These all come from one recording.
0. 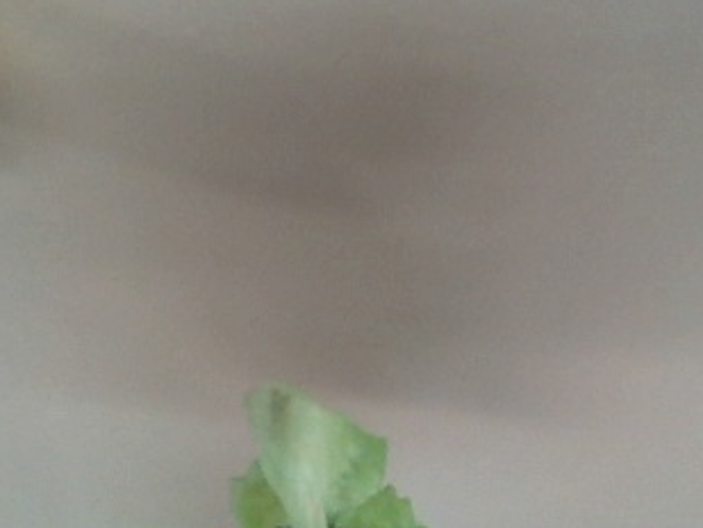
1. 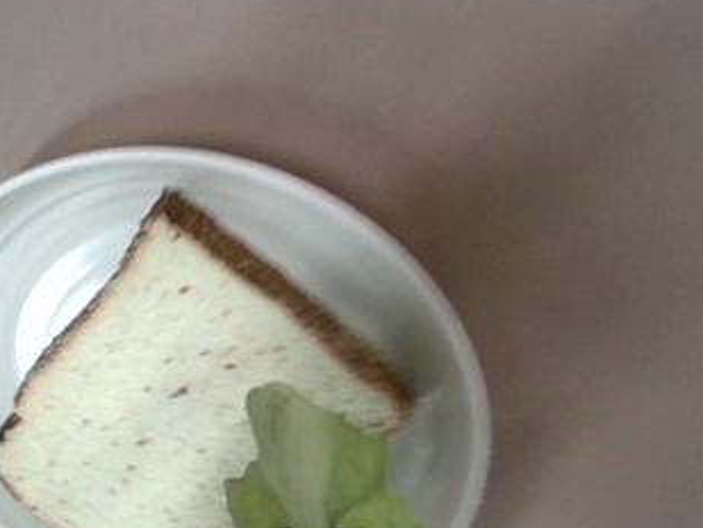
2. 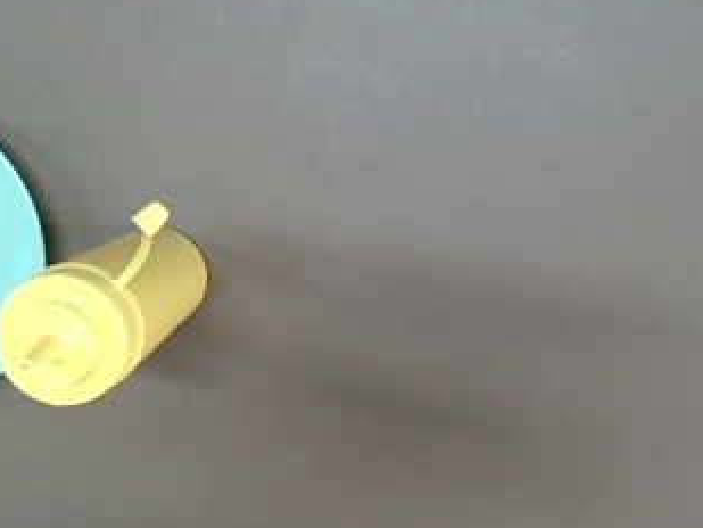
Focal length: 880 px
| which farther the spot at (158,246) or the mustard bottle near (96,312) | The spot at (158,246). |
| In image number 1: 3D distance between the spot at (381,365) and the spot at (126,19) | 13.4 centimeters. |
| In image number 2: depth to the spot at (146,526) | 59.0 centimeters. |
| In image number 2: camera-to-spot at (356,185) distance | 54.3 centimeters. |
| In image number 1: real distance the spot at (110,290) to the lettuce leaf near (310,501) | 15.6 centimeters. |
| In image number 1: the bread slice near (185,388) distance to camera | 29.8 centimeters. |
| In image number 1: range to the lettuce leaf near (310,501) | 15.0 centimeters. |
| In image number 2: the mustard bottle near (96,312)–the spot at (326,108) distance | 20.7 centimeters. |
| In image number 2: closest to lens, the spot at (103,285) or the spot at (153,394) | The spot at (103,285). |
